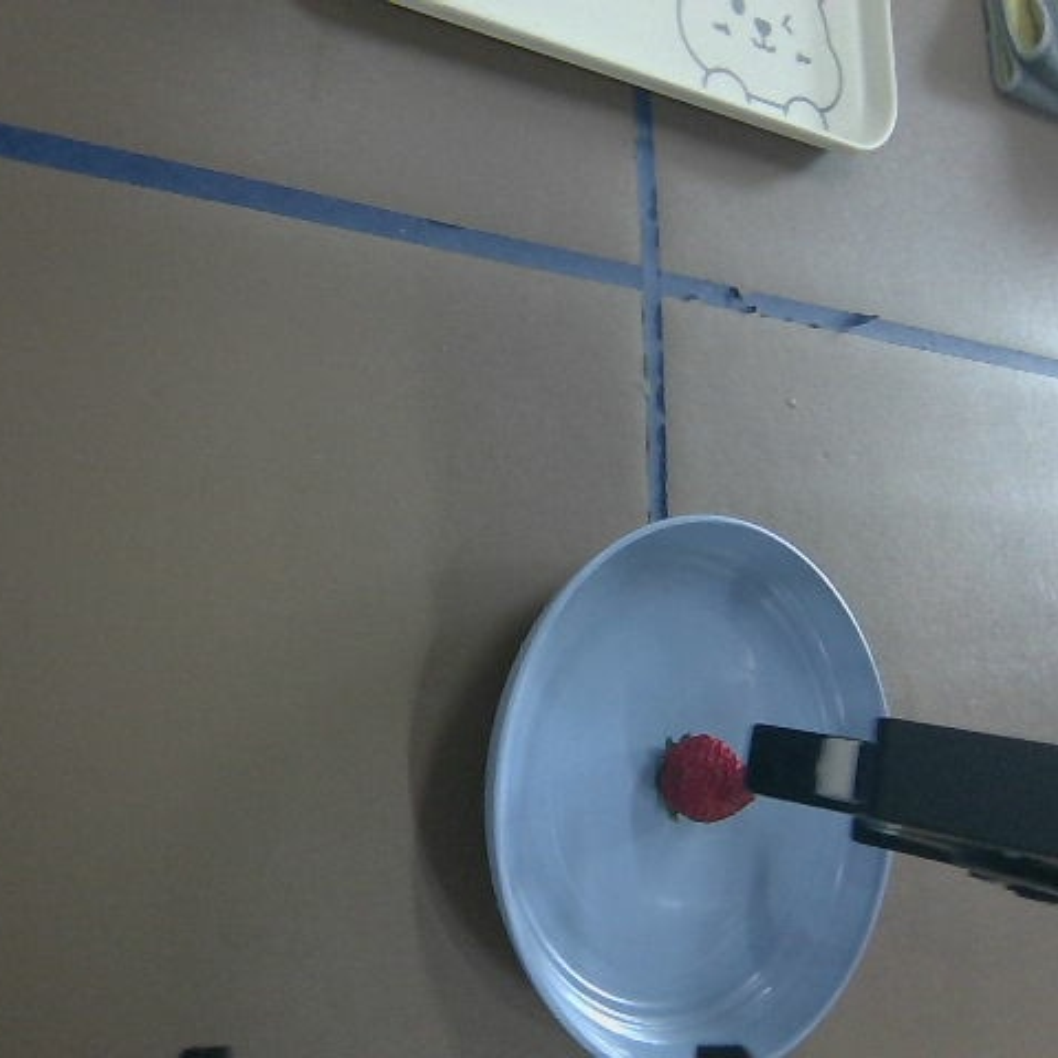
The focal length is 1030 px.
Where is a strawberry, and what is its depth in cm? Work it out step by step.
Pixel: (702, 776)
Endpoints: (689, 734), (714, 821)
Apparent size = √((714 − 689)² + (821 − 734)²) = 91 px
Actual size ≈ 3.2 cm
Depth = focal length × actual size ÷ apparent size = 1030 × 3.2 ÷ 91 = 36.2 cm
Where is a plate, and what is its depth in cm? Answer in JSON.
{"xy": [666, 937], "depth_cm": 37.0}
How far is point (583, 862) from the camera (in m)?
0.355
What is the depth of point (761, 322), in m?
0.432
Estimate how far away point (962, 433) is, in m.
0.496
